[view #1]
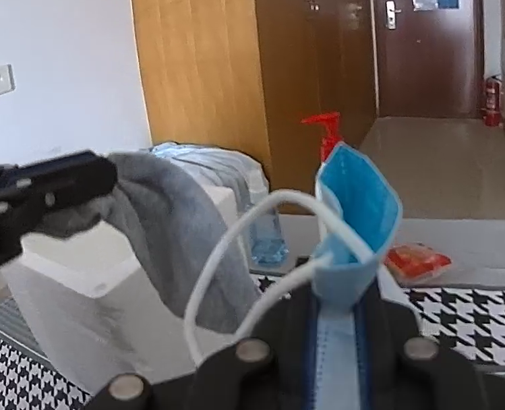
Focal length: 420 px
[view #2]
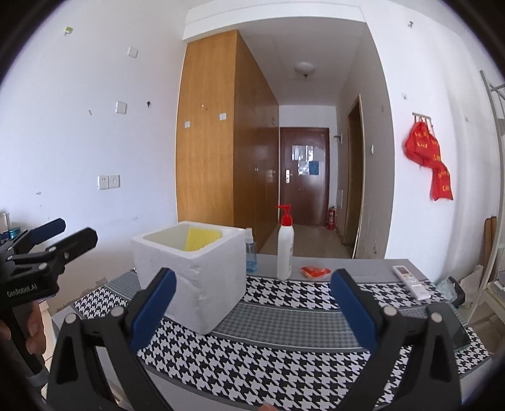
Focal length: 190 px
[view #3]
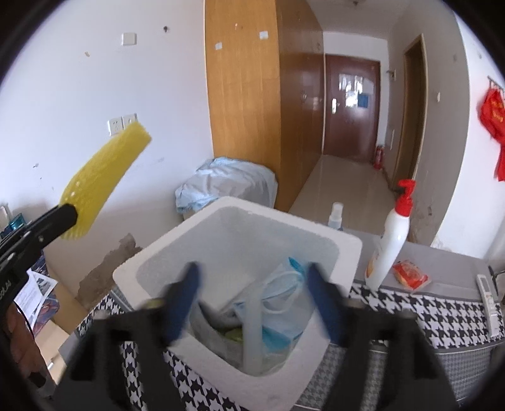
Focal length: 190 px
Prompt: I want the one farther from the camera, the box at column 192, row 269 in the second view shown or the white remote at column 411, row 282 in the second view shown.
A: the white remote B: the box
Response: A

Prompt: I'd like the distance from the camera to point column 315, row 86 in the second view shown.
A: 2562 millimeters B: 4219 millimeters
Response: A

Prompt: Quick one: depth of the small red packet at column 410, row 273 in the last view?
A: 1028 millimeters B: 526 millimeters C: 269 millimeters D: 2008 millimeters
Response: C

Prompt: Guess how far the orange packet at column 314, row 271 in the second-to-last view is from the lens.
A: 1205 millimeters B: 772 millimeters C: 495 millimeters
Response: C

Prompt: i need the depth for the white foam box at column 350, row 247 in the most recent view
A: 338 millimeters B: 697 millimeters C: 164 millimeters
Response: C

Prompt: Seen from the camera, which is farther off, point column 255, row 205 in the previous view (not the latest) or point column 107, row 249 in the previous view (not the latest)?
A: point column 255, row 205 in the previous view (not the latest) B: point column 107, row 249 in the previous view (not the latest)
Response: A

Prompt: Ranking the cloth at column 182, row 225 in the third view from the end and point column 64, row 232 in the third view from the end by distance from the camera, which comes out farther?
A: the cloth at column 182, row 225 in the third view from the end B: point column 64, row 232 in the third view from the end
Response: A

